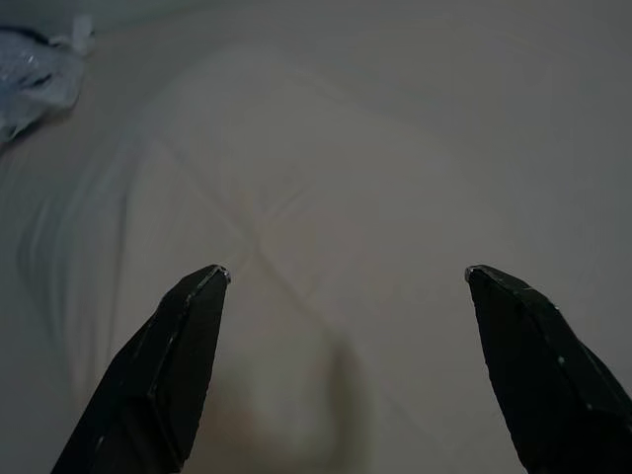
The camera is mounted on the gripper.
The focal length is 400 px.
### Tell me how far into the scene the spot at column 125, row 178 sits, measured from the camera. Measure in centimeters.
32.3 cm.

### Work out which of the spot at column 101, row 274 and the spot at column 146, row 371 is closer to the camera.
The spot at column 146, row 371.

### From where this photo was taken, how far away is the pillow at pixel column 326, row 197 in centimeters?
28.3 cm.

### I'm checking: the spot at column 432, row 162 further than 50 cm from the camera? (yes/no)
No.

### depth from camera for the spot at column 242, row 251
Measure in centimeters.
26.6 cm.

